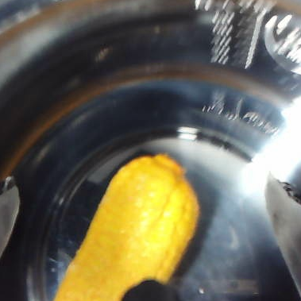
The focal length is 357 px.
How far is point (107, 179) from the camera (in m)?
0.198
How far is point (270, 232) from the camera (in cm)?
18.6
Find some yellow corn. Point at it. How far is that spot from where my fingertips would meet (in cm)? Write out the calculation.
Where the fingertips would meet: at (144, 187), depth ~ 13.4 cm
Yellow corn: at (134, 240), depth ~ 14.0 cm
Ahead = object depth - fingertip depth = 14.0 - 13.4 = 0.6 cm
Right of the fingertips ~ -0.4 cm
Down from the fingertips ~ 2.2 cm
Total distance = sqrt(ahead**2 + right**2 + down**2) = sqrt(0.6**2 + (-0.4)**2 + 2.2**2) = 2.3 cm
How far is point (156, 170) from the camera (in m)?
0.146
